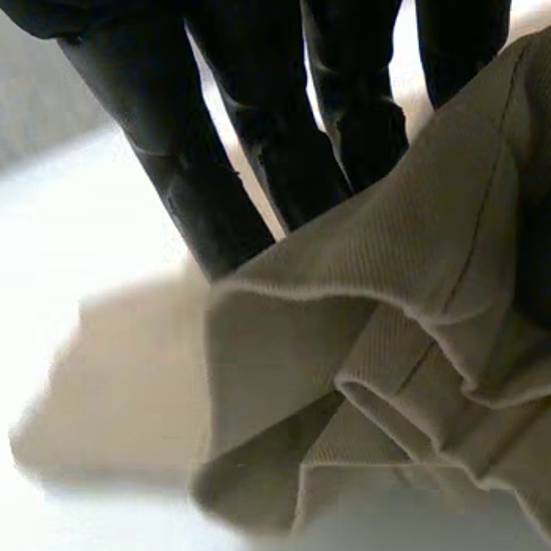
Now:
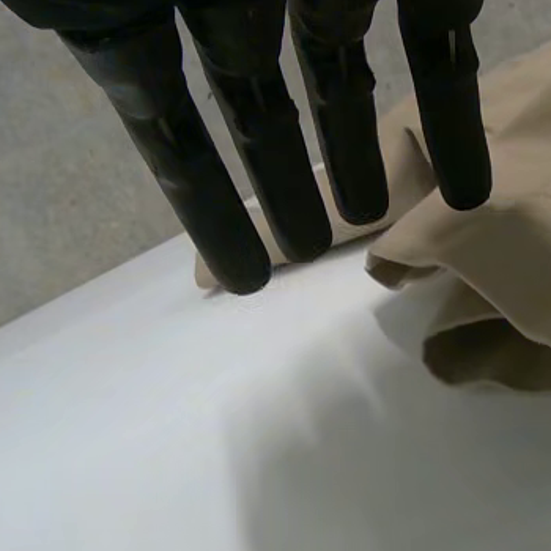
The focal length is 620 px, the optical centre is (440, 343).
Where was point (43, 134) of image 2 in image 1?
out of view
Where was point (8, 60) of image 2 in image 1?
out of view
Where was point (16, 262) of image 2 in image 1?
out of view
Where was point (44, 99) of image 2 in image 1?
out of view
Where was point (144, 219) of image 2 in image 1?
[2, 139]
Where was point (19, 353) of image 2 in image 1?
out of view
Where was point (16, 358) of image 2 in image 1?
out of view
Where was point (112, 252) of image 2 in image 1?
out of view
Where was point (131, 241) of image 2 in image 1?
out of view
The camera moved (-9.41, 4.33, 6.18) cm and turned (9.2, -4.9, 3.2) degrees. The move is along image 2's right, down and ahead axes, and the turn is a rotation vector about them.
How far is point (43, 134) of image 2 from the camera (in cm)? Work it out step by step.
Same point in image 1: out of view, so can't triangulate
Depth ≈ 53.2 cm
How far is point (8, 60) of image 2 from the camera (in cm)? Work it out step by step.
Same point in image 1: out of view, so can't triangulate
Depth ≈ 50.6 cm
